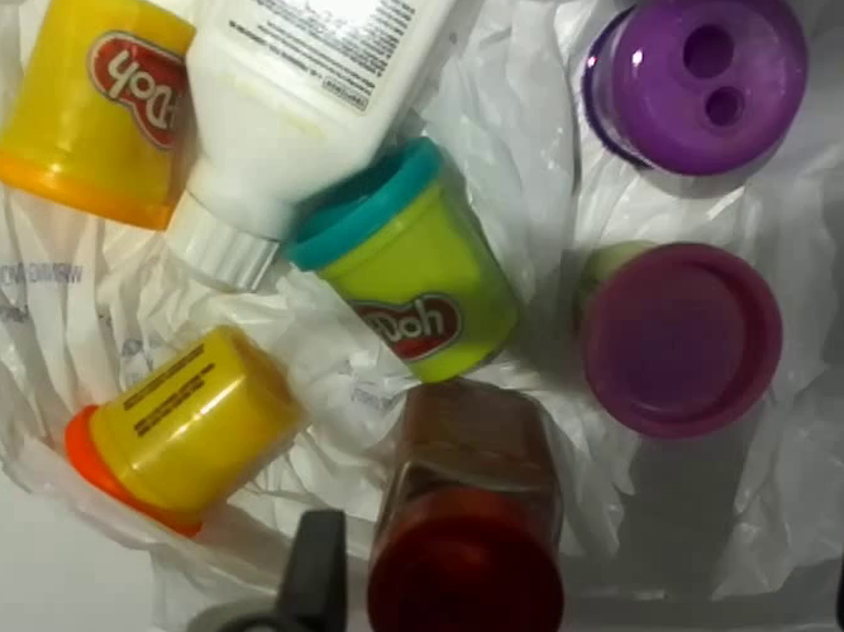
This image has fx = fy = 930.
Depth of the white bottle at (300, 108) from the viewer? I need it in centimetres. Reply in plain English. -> From where the picture was taken, the white bottle at (300, 108) is about 24.2 centimetres away.
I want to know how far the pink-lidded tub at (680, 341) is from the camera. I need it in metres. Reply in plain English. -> From the viewpoint of this photo, the pink-lidded tub at (680, 341) is 0.245 metres away.
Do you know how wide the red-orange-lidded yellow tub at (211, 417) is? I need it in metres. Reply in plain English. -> A gripper closing on the red-orange-lidded yellow tub at (211, 417) needs an opening of about 0.043 metres.
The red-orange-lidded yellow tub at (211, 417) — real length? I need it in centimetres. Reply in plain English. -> The longest side of the red-orange-lidded yellow tub at (211, 417) is approximately 6.0 centimetres.
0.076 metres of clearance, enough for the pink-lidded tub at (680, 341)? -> yep
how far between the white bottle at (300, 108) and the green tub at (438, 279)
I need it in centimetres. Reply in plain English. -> In the real scene, the white bottle at (300, 108) and the green tub at (438, 279) are separated by 5.7 centimetres, point to point.
